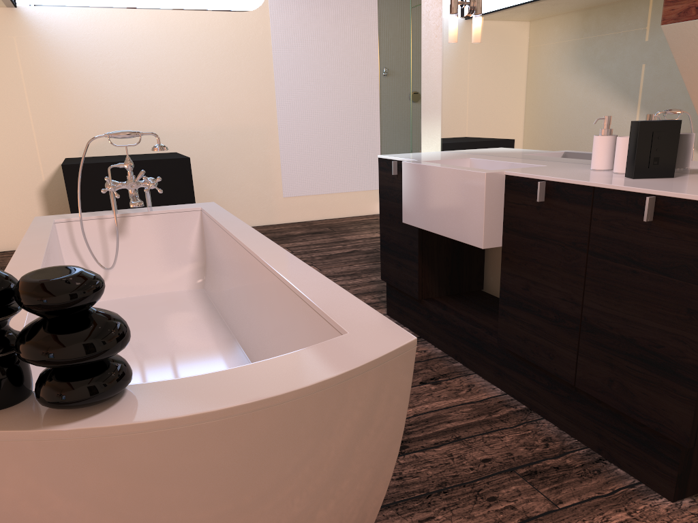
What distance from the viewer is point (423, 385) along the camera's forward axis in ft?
7.97

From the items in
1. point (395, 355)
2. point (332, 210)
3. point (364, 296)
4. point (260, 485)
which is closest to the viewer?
point (260, 485)

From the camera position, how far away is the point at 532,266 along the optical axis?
201cm

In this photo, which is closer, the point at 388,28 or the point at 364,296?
the point at 364,296

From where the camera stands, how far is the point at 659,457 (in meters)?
1.69

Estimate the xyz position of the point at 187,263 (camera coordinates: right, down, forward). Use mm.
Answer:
(-754, -105, 2815)

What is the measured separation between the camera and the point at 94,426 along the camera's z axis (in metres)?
0.85

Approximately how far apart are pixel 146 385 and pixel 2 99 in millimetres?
4912

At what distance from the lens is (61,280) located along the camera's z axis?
83 cm

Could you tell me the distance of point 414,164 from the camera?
8.19ft

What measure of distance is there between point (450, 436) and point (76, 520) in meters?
1.35

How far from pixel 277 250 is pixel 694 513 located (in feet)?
4.57

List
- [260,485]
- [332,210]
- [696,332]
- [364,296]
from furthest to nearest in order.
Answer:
[332,210] > [364,296] > [696,332] > [260,485]

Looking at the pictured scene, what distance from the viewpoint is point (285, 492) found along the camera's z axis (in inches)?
41.2

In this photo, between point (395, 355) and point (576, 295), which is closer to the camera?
point (395, 355)

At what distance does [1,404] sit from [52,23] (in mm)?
4973

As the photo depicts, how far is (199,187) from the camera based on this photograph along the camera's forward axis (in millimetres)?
5641

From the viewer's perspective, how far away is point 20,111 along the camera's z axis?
4.94m

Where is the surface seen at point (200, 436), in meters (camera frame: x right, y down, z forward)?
(-0.22, 0.22, 0.90)

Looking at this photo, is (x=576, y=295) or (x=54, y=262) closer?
(x=576, y=295)

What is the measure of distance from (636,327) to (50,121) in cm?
494

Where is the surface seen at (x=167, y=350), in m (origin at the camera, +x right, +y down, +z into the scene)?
(-0.63, 0.22, 2.09)

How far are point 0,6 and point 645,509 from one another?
5427mm
